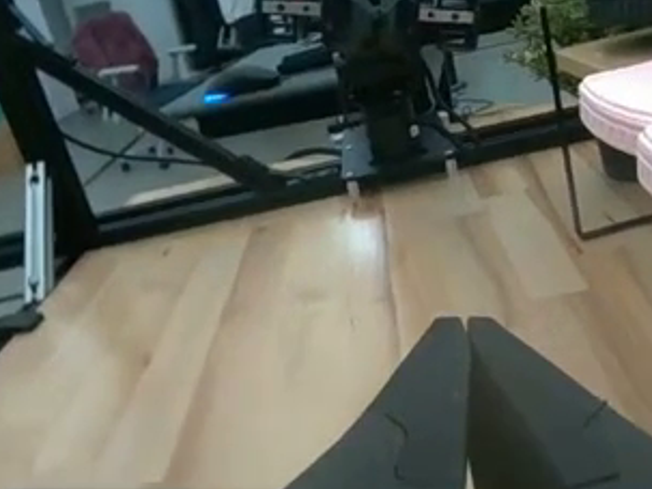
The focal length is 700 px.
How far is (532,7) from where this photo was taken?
0.57m

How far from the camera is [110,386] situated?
51.9 cm

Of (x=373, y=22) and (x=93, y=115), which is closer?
(x=373, y=22)

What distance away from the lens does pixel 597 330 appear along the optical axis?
0.41 m

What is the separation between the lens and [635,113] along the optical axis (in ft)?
0.75

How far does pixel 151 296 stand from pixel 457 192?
11.95 inches

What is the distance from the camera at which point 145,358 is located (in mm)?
543

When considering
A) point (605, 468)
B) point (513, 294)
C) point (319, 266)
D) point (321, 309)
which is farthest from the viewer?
point (319, 266)

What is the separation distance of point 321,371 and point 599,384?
0.577 ft

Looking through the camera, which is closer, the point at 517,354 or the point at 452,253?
the point at 517,354

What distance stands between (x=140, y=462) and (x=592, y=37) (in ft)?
1.36

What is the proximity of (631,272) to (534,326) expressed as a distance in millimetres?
89

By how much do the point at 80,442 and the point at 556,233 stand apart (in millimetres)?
373

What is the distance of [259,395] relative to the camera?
45.4cm

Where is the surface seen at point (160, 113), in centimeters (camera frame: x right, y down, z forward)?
(-17.3, -14.0, 76.2)

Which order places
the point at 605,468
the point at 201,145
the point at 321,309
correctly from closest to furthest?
the point at 605,468 → the point at 321,309 → the point at 201,145

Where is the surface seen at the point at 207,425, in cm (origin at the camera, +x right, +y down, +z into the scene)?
(-7.0, 11.0, 44.0)

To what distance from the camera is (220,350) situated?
20.66 inches

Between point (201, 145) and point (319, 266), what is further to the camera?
point (201, 145)

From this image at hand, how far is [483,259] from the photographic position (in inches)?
21.36

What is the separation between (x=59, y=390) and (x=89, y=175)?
339mm

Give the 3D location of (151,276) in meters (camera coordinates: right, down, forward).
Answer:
(-0.164, 0.030, 0.692)

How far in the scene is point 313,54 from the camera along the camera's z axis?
1179 millimetres
